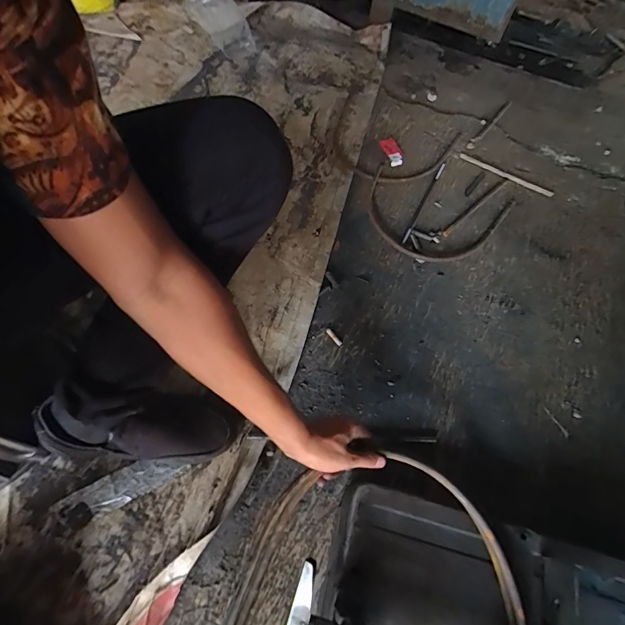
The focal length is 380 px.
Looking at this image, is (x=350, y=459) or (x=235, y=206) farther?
(x=350, y=459)

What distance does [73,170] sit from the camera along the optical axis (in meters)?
0.244

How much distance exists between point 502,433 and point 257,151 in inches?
22.18

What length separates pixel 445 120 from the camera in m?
0.981

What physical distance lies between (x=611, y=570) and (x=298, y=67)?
1.268 metres

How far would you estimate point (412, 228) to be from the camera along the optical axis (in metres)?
0.810

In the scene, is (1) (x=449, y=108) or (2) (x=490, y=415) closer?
(2) (x=490, y=415)

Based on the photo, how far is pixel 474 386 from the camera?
66.2 centimetres

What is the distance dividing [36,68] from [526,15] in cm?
161.9

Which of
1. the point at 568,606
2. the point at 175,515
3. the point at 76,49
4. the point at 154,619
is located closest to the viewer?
the point at 76,49

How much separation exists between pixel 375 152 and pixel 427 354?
519 millimetres

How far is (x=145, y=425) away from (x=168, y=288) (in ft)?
0.912

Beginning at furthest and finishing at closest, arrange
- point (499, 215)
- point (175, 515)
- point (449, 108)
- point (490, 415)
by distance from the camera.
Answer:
1. point (449, 108)
2. point (499, 215)
3. point (490, 415)
4. point (175, 515)

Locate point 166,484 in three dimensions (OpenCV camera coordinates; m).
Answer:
(-0.211, 0.248, 0.554)

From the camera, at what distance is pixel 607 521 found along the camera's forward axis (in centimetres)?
56.0

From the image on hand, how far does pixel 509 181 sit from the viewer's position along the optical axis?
35.44 inches

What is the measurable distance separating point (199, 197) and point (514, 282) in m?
0.654

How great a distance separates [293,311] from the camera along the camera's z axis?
69.9 cm

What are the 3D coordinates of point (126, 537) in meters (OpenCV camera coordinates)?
(-0.251, 0.303, 0.517)

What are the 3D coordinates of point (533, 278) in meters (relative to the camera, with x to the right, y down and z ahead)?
(0.442, -0.068, 0.769)

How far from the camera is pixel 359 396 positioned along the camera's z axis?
2.111ft

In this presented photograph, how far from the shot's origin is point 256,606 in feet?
1.627
